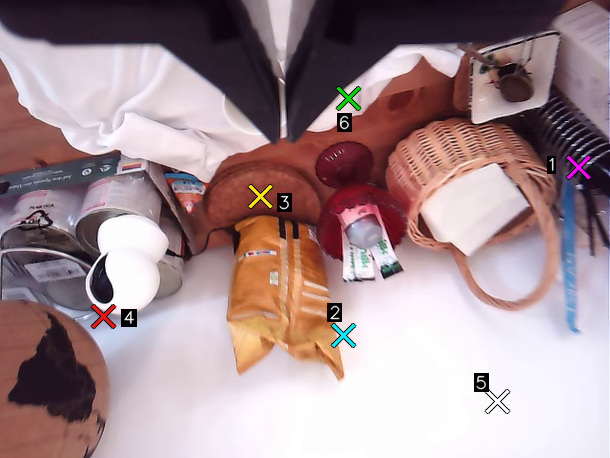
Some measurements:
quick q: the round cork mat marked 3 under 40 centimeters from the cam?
no
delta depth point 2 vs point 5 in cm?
10
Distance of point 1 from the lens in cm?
52
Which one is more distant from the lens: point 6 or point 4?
point 4
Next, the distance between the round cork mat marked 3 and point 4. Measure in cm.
33
